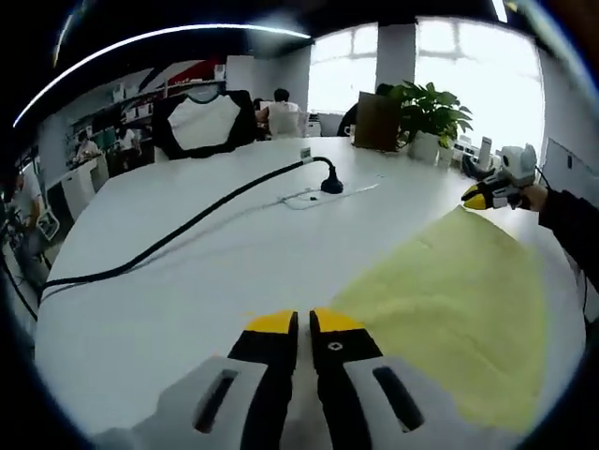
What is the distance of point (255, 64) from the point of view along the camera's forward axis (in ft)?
11.908

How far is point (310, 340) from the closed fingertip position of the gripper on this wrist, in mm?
30

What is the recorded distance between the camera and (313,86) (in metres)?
3.318

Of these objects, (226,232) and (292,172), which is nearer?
(226,232)

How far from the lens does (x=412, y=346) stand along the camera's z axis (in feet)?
0.326

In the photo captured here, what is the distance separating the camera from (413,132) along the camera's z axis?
0.686 m

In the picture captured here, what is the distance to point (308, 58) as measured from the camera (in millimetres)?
3110

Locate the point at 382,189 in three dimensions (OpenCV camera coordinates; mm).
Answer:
(145, -62, 351)

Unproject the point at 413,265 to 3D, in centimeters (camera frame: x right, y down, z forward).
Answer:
(10.6, 4.2, 17.1)

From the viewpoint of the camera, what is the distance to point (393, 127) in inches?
29.12

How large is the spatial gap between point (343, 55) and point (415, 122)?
10.240 feet

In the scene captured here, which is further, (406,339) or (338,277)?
(338,277)

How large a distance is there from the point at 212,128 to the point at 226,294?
30.73 inches

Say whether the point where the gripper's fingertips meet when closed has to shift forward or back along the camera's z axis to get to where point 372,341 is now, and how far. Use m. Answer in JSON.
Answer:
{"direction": "back", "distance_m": 0.050}

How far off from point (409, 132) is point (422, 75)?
203.3cm

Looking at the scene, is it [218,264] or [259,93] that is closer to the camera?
[218,264]

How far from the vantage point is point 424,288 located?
14.4cm

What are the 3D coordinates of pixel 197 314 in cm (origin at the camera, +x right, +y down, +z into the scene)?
(-8.3, 7.0, 12.2)

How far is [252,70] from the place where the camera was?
367.1 centimetres

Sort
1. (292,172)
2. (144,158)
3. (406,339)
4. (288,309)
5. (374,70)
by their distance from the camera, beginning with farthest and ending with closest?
(144,158)
(374,70)
(292,172)
(288,309)
(406,339)

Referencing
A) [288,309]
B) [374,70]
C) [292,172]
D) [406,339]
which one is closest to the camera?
[406,339]

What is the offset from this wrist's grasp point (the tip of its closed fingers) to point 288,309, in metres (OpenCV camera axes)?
(-0.010, 0.014, 0.011)

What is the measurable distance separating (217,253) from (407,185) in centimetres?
39.8

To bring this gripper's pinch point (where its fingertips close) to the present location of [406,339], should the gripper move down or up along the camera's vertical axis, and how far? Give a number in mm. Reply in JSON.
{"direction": "down", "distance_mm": 30}

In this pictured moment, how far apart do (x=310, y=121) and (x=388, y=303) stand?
112.79 inches

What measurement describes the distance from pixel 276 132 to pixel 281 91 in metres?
0.633

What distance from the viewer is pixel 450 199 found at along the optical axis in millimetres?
349
